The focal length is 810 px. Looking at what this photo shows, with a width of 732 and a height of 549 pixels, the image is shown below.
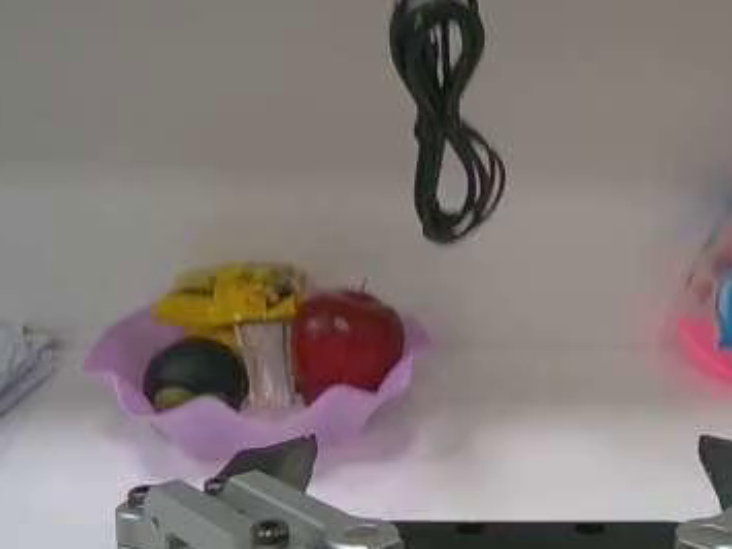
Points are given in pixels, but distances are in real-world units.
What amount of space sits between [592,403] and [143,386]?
31.0cm

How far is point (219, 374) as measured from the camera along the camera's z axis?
0.521 m

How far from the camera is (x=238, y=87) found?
60.6 centimetres

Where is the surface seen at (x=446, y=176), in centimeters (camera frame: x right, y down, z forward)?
(6.3, -7.6, 62.8)

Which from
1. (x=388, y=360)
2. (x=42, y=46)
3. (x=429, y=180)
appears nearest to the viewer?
(x=429, y=180)

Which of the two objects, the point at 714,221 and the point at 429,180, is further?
the point at 714,221

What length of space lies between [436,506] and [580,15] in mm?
366

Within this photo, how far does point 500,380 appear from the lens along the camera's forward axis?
2.011ft

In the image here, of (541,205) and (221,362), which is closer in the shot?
(221,362)

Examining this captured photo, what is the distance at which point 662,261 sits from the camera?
2.126 feet

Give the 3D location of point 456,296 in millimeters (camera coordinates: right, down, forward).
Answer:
(75, 18, 661)

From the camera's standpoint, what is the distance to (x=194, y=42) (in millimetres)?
595

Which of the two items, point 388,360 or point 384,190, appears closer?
point 388,360

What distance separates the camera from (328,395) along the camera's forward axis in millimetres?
469

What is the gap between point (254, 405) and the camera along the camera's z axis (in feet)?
1.786

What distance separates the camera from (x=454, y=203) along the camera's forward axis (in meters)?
0.634

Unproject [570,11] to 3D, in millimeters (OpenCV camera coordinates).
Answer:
(151, -195, 583)

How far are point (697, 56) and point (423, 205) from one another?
331mm

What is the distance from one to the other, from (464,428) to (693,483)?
0.503 ft

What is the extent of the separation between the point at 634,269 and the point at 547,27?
0.210 meters

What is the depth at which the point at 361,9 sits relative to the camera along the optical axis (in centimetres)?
58.5

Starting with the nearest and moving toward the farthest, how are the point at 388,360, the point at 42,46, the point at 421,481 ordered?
1. the point at 421,481
2. the point at 388,360
3. the point at 42,46

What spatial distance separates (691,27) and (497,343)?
29.4 cm
